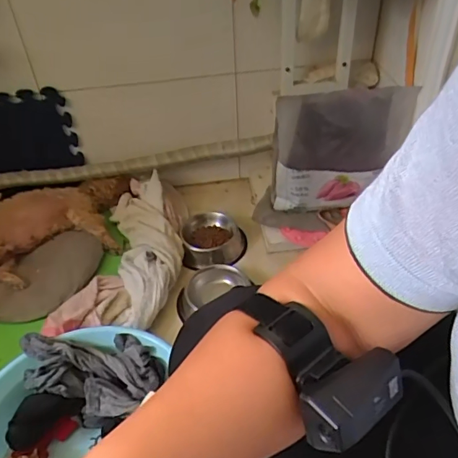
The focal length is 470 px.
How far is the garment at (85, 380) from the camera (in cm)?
74.3
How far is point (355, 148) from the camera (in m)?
0.966
